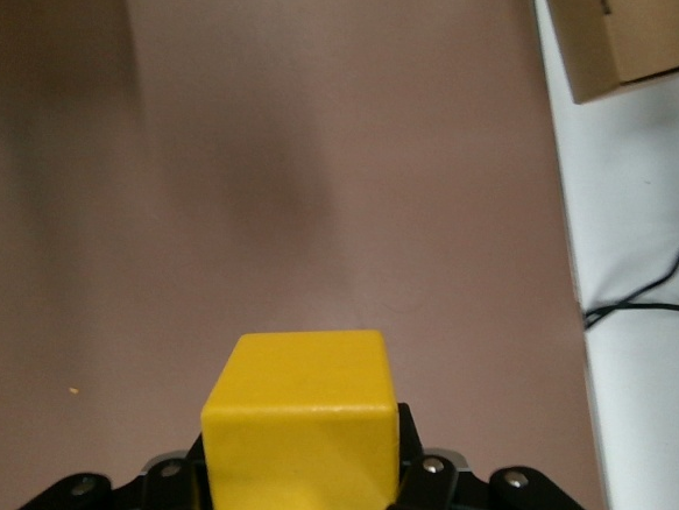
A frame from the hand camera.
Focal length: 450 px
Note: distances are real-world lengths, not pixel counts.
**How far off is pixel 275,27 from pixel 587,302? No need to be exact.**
Approximately 402 mm

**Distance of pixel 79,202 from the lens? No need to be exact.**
Approximately 403 mm

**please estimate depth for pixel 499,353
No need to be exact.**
Approximately 436 mm

